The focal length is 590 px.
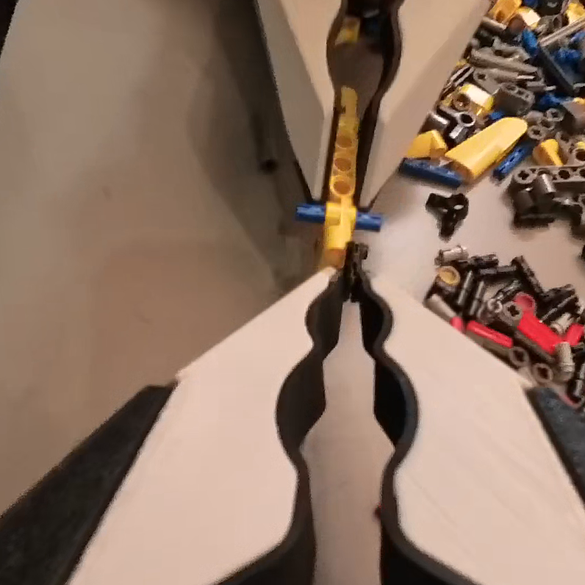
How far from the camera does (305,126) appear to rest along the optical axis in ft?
0.530

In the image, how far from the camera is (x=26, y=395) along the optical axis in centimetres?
16.3

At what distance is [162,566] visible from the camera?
68 mm

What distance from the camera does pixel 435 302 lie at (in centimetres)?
19.0

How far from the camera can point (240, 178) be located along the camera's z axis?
0.212 metres

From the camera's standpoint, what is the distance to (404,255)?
0.673ft

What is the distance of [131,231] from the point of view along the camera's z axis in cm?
19.5

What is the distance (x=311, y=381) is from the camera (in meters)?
0.103
